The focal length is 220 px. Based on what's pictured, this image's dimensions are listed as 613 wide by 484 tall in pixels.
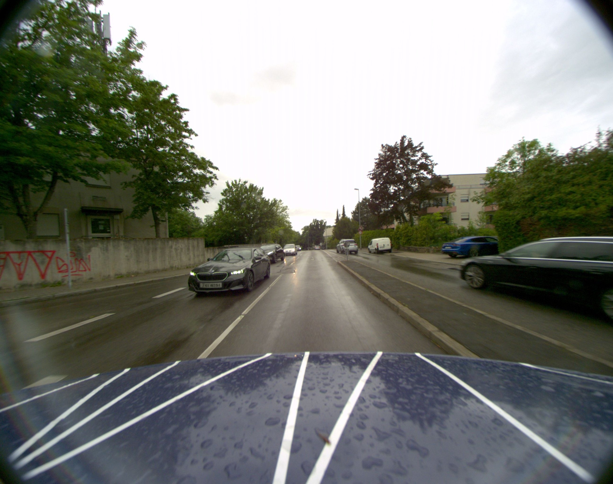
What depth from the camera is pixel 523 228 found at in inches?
417

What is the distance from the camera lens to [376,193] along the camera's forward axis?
30.5m

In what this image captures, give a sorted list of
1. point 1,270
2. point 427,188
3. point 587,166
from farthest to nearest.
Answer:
point 427,188 → point 587,166 → point 1,270

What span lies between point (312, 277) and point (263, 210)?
26960mm

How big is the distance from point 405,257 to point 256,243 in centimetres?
3030

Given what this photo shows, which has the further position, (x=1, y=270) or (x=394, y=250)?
(x=394, y=250)

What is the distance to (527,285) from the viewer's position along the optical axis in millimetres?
4769

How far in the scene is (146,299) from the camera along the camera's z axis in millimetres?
7272

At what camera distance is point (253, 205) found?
36651 mm

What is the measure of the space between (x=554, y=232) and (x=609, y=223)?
5.01ft

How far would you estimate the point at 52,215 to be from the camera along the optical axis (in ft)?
45.9

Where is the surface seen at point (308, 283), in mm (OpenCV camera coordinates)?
(43, 1573, 8638)

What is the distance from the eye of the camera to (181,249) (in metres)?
14.9

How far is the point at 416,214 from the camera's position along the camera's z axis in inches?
1275

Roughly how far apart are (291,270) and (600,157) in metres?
14.3

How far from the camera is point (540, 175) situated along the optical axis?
10.6 metres

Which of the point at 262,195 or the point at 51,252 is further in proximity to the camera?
the point at 262,195

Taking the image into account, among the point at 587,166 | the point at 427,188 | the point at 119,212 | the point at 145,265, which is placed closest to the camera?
the point at 587,166

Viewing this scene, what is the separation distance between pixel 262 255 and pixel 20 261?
358 inches

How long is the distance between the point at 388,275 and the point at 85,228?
20074 mm

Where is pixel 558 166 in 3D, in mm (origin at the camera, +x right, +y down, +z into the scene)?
(12217, -3807, 10478)

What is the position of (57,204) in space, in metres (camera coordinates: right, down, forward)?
(-16.39, -2.65, 14.12)

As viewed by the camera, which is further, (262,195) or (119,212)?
(262,195)
